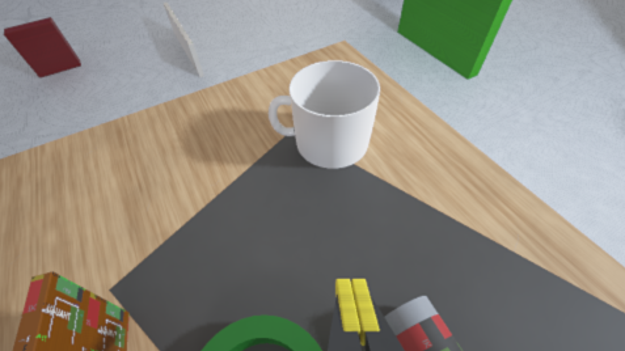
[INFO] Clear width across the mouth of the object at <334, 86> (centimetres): 9.2
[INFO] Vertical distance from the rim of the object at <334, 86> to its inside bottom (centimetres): 8.1
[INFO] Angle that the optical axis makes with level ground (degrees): 52
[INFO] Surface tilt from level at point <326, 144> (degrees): 88
